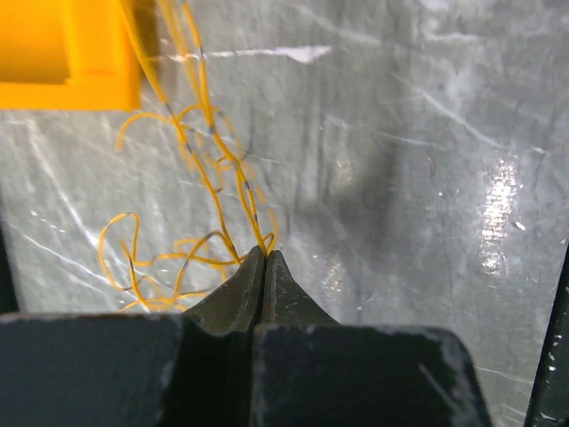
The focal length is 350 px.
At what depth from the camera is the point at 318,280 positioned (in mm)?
184

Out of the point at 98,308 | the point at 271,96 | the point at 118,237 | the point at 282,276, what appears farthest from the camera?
the point at 98,308

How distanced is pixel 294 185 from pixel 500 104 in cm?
9.4

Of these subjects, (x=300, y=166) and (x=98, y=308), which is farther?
(x=98, y=308)

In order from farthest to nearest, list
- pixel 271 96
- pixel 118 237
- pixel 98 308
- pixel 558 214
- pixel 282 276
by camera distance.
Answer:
pixel 98 308 > pixel 118 237 > pixel 271 96 > pixel 558 214 > pixel 282 276

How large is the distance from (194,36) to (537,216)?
0.179 meters

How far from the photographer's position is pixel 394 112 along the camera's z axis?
0.497 ft

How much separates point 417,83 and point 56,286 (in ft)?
0.933

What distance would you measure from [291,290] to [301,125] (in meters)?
0.095

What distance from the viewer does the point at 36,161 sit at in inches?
9.50

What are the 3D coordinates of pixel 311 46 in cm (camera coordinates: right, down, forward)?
(1.3, -7.7, 15.7)

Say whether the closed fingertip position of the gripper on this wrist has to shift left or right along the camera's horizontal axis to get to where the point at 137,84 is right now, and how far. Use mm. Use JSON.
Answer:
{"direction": "left", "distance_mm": 64}

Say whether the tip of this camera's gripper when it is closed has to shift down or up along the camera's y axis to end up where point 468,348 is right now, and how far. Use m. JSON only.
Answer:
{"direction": "down", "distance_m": 0.045}

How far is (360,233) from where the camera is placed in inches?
6.69

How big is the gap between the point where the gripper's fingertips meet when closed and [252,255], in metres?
0.017

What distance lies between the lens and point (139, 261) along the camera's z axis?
22.8cm

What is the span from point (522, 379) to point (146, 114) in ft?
0.770

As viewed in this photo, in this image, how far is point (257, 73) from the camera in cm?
16.9

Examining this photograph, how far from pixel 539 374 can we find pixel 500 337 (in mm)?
22

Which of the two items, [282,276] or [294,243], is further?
[294,243]

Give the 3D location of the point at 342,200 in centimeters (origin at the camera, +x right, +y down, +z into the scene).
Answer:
(2.9, -0.7, 16.9)

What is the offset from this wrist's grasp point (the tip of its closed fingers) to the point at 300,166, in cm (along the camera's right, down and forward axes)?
(1.4, -4.2, 2.3)

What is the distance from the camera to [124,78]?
0.161m

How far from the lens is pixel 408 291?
16.8 cm

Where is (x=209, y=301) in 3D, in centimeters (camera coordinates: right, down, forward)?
(-1.9, 2.2, 9.0)

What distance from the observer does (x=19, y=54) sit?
221 mm

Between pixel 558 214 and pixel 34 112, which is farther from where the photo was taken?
pixel 34 112
